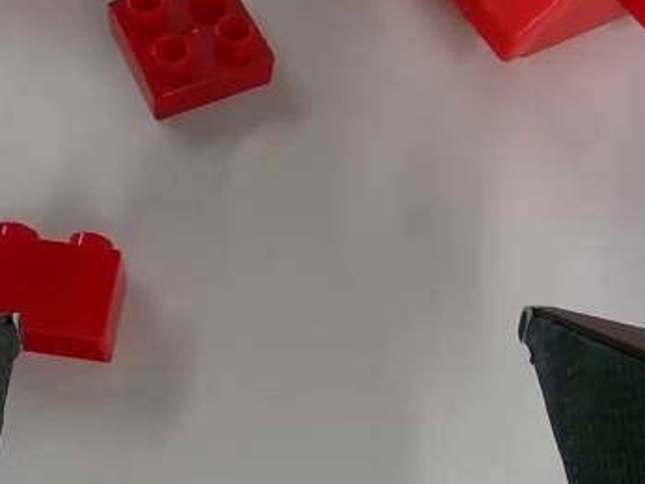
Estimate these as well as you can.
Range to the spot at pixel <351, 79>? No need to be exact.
About 20 centimetres

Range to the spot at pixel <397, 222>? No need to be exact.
About 18 centimetres

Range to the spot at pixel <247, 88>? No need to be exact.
About 19 centimetres

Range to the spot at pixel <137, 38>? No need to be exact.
About 18 centimetres

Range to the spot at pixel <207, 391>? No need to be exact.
About 16 centimetres

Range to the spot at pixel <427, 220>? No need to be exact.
About 18 centimetres

